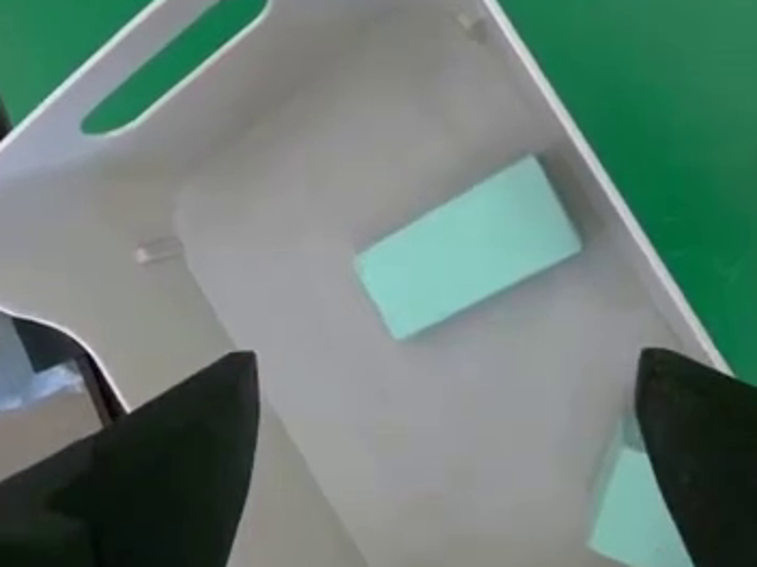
Operator: How far are the gripper fingertips from the mint green cube seen at 495,235?
(A) 0.078 m
(B) 0.139 m
Robot: A
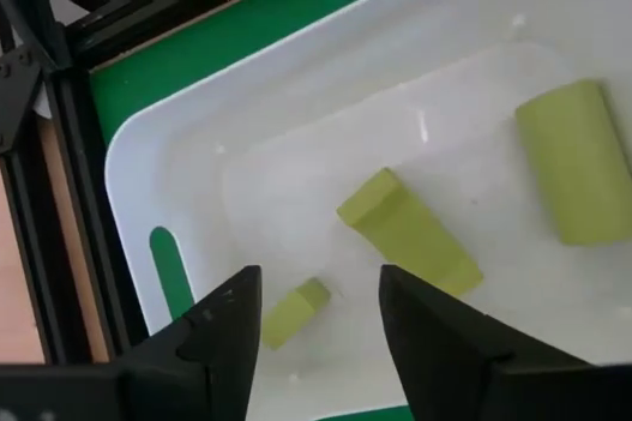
Operator: How far are the gripper fingertips from the lime cylinder seen at 570,142?
(A) 0.115 m
(B) 0.412 m
(C) 0.218 m
Robot: A
